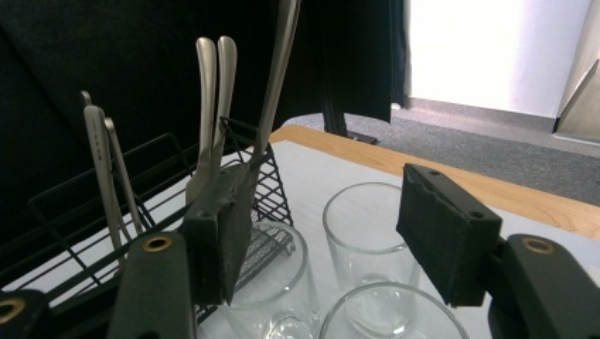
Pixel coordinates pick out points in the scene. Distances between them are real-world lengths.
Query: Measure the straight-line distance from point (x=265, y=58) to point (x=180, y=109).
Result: 44.7 cm
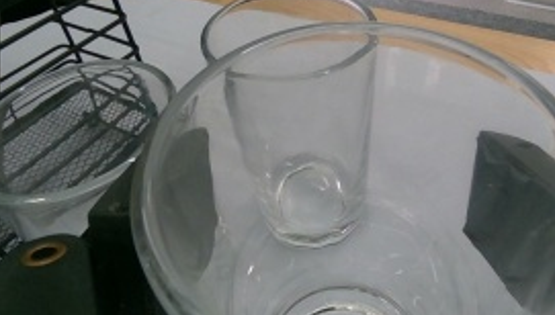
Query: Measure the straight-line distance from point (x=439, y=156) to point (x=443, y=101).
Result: 1.7 cm
